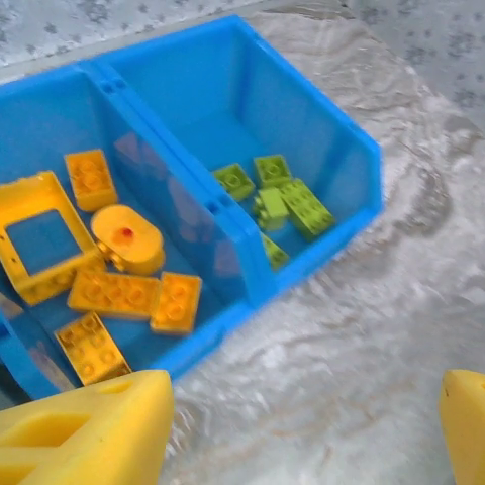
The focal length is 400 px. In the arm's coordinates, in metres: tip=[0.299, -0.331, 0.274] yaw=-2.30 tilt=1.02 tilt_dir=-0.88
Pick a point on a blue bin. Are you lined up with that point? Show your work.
Blue bin: pixel (265, 81)
Where the gripper would land, going straight down: (228, 457)
Error right in the picture ≈ 0.000 m
Error up in the picture ≈ 0.335 m
Picture right, in the arm's axes = (cos(yaw), sin(yaw)) = (cos(-2.30), sin(-2.30)) = (-0.666, -0.746)
Picture up, in the arm's axes = (-sin(yaw), cos(yaw)) = (0.746, -0.666)
Move = error right · picture right + error up · picture up = 0.000 · (-0.666, -0.746) + 0.335 · (0.746, -0.666) = (0.250, -0.223) m
Goal = tip + move = (0.299, -0.331) + (0.250, -0.223) = (0.549, -0.554) m
Distance to move = √(0.250² + (-0.223)²) = 0.335 m
Lined up (within 0.02 m)? 0.335 ≥ 0.02, so no
